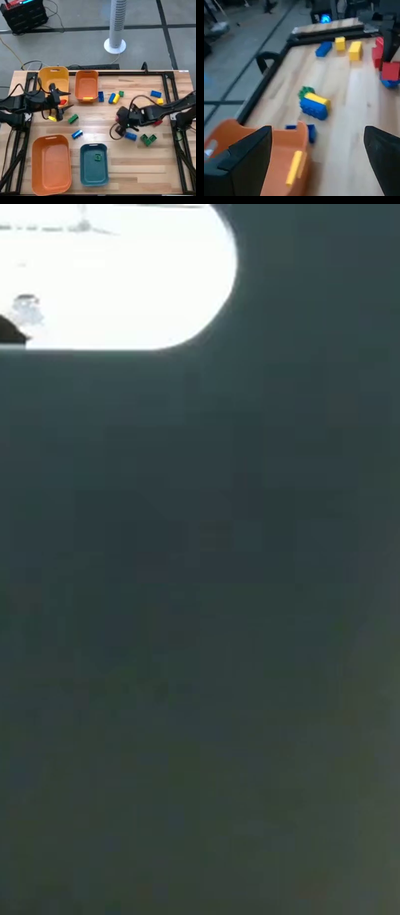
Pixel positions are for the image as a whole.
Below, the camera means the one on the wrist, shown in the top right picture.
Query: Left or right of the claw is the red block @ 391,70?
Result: Right
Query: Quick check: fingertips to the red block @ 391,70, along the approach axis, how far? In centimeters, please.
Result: 23 cm
